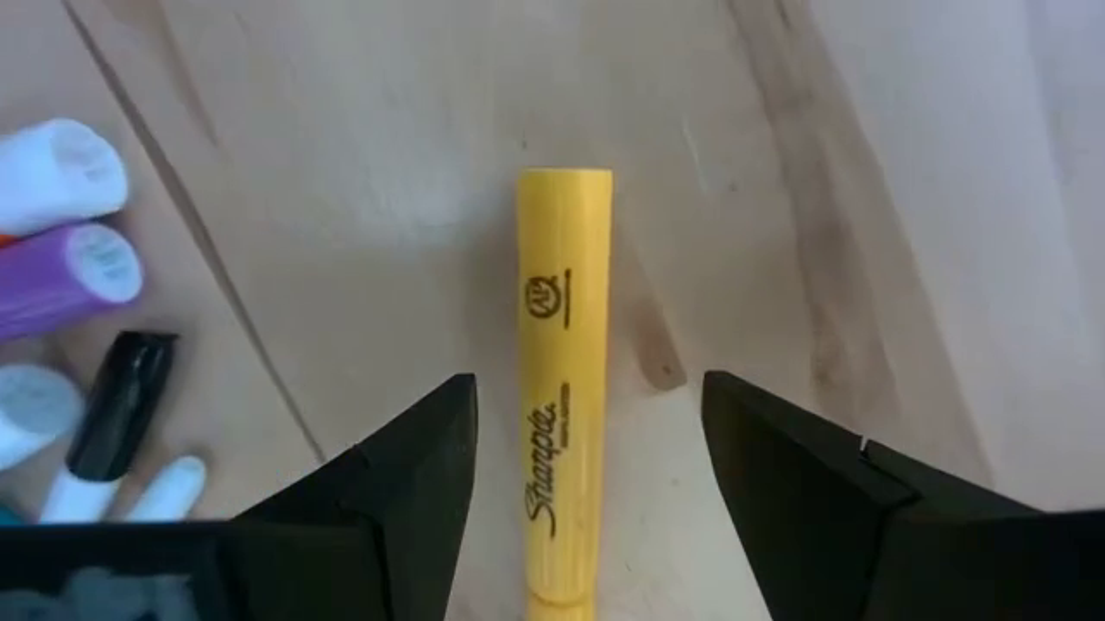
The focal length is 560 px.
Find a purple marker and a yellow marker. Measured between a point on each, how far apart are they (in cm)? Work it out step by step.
Purple marker: pixel (71, 269), depth ≈ 10.7 cm
Yellow marker: pixel (565, 195), depth ≈ 10.2 cm
Gap across the image ≈ 9.5 cm
Depth gap = 10.7 − 10.2 = 0.5 cm
Total distance = √(gap across the image² + depth gap²) = √(9.5² + 0.5²) = 9.5 cm
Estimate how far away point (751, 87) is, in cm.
11.4
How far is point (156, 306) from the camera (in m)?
0.12
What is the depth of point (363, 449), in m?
0.07
